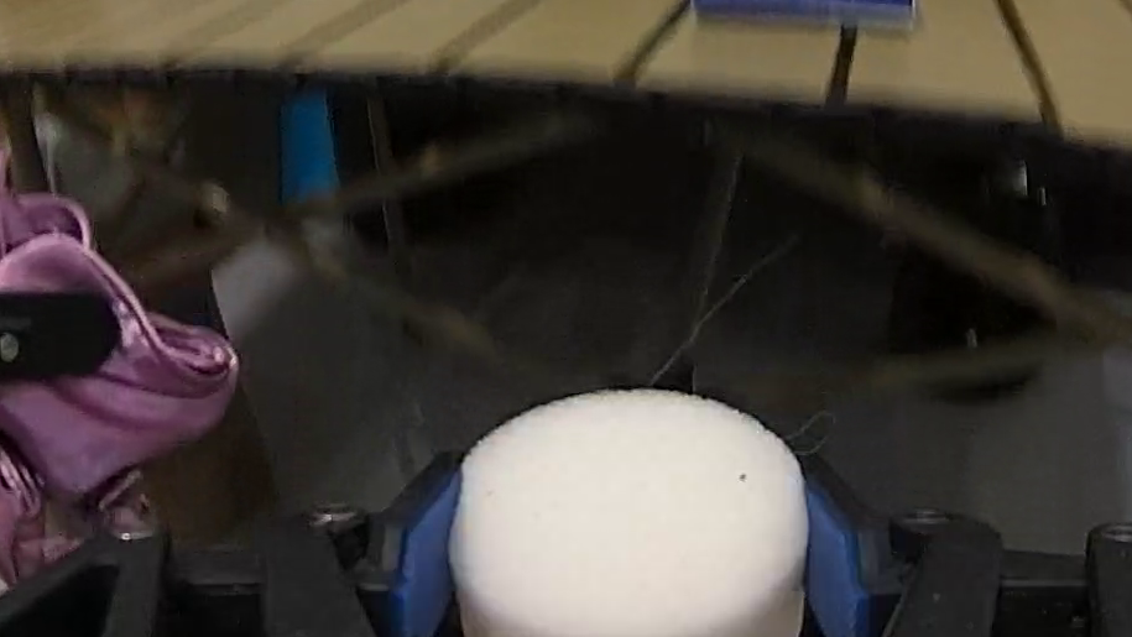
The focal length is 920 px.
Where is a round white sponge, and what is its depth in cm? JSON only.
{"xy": [631, 533], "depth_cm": 11.4}
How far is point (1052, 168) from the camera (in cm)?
22.2
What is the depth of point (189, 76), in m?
0.296
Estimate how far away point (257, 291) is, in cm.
110.4
